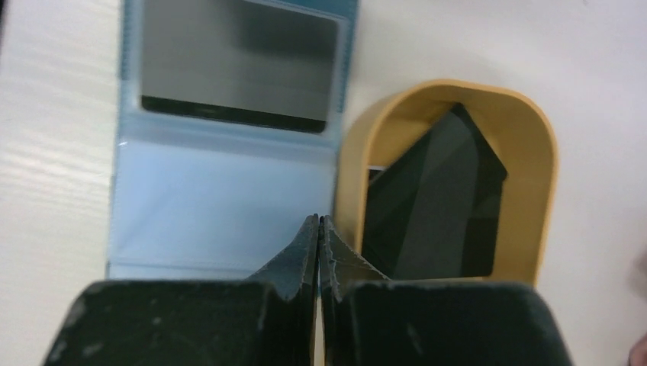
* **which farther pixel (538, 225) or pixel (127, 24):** pixel (538, 225)
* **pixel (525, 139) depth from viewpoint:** 7 inches
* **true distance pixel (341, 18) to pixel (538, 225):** 6 inches
